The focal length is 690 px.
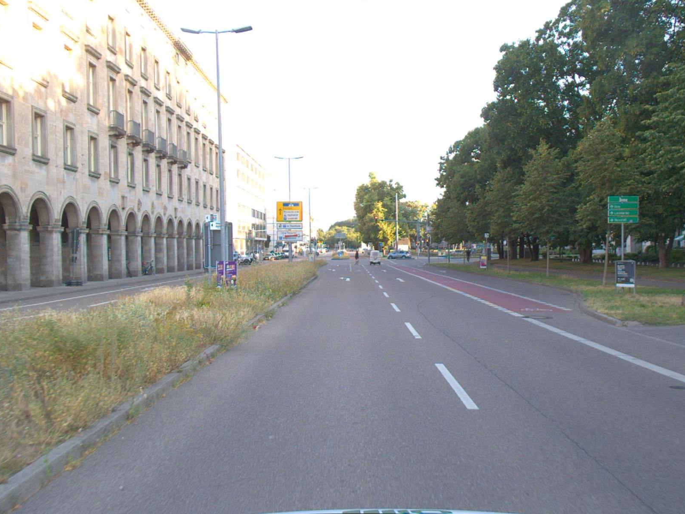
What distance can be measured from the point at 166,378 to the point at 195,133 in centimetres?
6627

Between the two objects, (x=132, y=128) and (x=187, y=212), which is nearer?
(x=132, y=128)

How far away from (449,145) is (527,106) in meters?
29.6

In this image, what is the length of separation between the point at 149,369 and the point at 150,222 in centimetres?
4987

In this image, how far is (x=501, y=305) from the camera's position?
21.4 m

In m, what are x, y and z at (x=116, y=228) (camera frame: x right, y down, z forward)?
(-15.68, -1.85, 48.39)

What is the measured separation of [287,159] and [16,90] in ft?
79.6

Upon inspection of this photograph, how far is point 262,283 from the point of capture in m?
23.5

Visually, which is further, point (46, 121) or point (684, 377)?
point (46, 121)

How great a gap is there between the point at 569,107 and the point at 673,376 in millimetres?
44295

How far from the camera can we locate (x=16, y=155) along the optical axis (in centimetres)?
3336

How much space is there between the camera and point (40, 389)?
617cm

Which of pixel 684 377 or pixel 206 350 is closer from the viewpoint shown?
pixel 684 377

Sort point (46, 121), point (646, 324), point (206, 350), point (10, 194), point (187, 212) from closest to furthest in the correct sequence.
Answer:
point (206, 350)
point (646, 324)
point (10, 194)
point (46, 121)
point (187, 212)

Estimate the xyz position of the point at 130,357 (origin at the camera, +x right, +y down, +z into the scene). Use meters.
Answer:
(-2.28, 1.03, 7.51)

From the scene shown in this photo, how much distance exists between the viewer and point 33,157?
35.0 metres

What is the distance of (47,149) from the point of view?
1441 inches

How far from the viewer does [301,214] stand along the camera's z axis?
2100 inches

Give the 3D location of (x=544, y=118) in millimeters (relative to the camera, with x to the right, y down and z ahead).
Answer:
(14403, -9411, 48889)

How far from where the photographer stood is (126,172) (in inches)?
1948

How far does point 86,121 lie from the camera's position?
42.1m

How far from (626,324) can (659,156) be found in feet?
25.3

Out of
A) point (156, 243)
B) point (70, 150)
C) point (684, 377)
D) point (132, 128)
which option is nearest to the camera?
point (684, 377)
